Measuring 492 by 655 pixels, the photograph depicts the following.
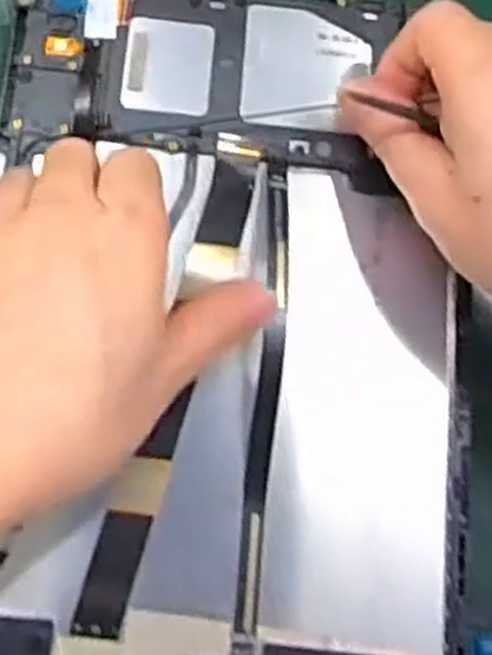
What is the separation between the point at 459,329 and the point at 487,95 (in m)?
0.08

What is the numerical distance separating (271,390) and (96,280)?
7.6cm

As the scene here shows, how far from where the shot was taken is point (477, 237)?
236mm

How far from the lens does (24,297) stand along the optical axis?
0.20 meters

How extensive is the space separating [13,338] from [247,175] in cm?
10.7

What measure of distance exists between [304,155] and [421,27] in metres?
0.05

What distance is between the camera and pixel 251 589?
26.7 cm

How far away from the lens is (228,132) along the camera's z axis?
0.910ft

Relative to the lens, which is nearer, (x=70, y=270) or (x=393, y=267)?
(x=70, y=270)

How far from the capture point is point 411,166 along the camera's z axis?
0.25 m

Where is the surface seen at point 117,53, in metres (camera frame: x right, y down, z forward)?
(-0.041, -0.087, 0.274)

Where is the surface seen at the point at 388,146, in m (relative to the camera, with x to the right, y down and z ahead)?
(0.040, -0.051, 0.255)

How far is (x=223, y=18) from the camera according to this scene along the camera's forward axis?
28.2 centimetres

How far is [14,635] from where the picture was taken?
25.5cm

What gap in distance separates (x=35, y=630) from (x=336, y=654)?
8.3cm

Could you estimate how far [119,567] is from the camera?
0.857ft

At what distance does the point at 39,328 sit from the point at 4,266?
2.0 centimetres

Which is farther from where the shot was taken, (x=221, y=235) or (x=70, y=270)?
(x=221, y=235)

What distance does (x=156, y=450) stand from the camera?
0.27 meters

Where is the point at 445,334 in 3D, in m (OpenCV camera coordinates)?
(0.059, 0.001, 0.284)
